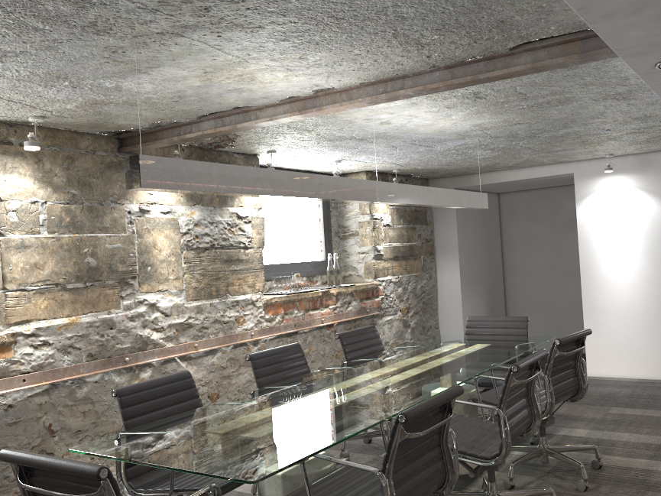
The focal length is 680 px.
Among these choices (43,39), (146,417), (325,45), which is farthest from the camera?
(146,417)

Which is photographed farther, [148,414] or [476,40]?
[148,414]

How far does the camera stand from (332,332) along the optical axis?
583 cm

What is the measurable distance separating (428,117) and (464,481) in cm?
215

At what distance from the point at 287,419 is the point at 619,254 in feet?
15.8

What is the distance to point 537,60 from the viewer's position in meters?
2.70

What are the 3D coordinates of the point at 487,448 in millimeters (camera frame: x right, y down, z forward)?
(728, 929, 3131)

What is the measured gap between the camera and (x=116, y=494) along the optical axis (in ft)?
6.14

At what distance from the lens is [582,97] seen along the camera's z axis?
146 inches

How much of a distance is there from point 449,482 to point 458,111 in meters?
2.14

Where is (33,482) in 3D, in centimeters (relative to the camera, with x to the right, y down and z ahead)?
(-91, 72, 211)

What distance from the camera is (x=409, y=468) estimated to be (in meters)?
2.42

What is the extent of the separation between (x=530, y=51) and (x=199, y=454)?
2.00 meters

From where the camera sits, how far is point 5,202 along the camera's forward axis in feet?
11.5

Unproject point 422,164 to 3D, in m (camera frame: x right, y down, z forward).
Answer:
(0.86, -0.78, 6.29)

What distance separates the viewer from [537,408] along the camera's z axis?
339cm

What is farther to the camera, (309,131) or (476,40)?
(309,131)

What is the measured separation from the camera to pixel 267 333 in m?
5.08

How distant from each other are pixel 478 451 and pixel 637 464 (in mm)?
1550

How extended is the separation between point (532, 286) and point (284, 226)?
3.81 meters

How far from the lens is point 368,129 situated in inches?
170

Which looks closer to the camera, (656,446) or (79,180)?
(79,180)

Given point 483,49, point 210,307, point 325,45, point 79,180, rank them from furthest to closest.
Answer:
point 210,307 > point 79,180 > point 483,49 > point 325,45
